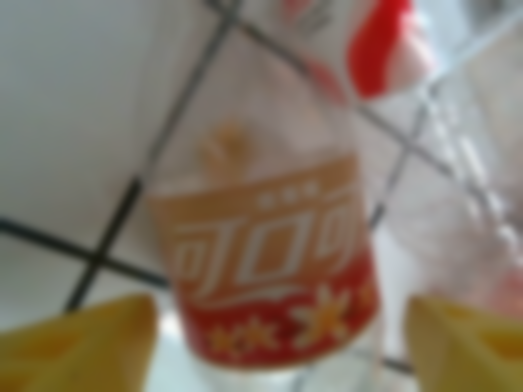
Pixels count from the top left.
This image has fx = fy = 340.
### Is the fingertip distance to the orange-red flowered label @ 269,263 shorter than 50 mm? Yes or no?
yes

